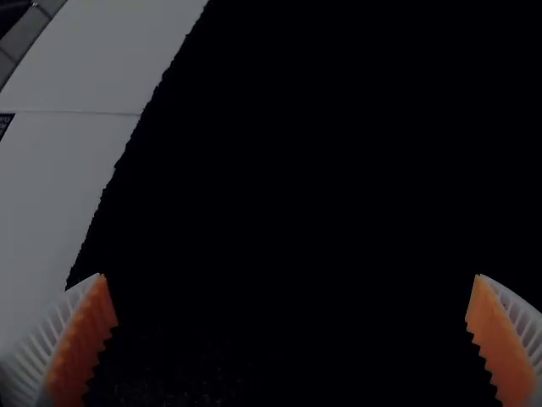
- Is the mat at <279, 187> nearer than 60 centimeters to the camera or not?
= yep
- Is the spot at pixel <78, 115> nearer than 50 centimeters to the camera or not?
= yep
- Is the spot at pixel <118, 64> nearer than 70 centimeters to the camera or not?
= yep
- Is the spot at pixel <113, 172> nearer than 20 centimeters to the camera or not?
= nope
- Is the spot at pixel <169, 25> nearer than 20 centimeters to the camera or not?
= nope
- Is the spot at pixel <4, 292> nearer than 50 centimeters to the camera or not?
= yep
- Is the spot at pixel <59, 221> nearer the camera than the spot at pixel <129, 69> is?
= yep
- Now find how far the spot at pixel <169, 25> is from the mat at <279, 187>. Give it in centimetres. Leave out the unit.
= 19.8
